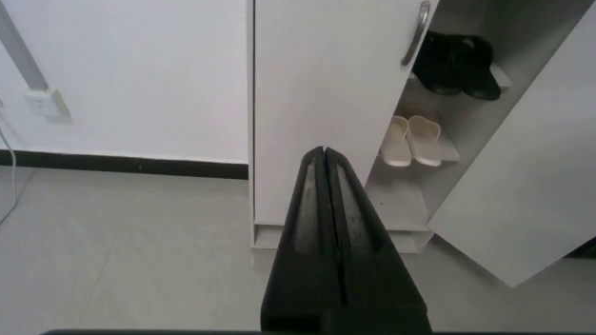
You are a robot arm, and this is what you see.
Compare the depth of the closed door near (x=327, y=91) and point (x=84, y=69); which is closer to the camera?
the closed door near (x=327, y=91)

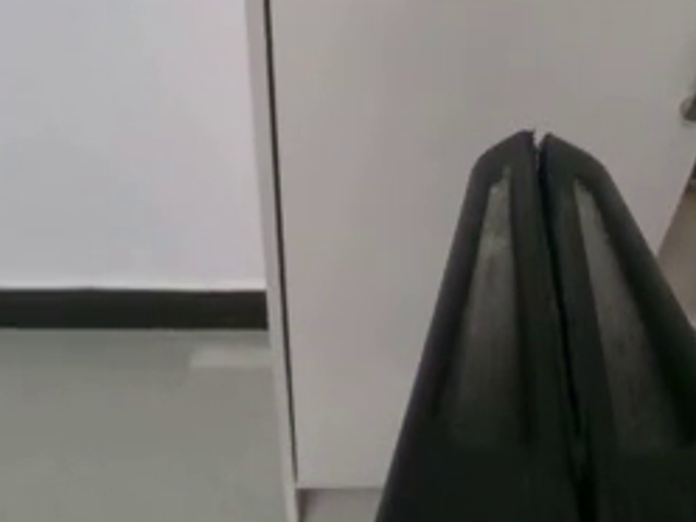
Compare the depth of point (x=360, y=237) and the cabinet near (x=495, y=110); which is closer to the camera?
the cabinet near (x=495, y=110)

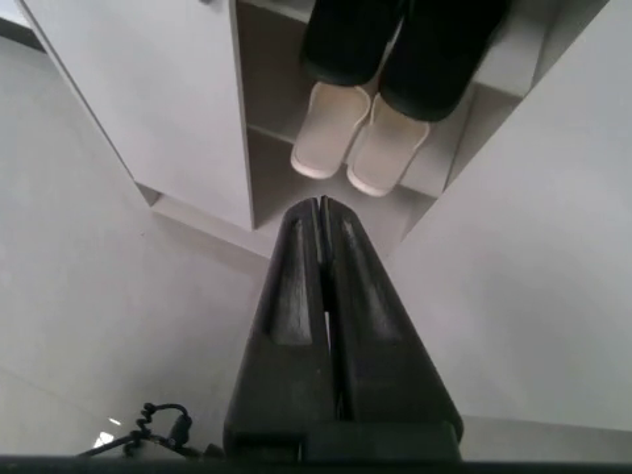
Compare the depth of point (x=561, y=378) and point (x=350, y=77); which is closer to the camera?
point (x=350, y=77)

